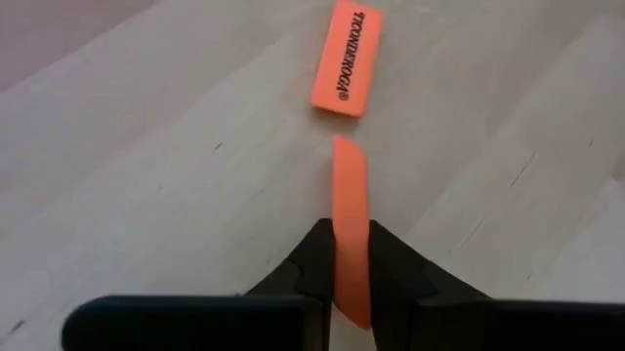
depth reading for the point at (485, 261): 0.107 m
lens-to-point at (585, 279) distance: 0.109 m
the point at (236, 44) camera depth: 0.122 m
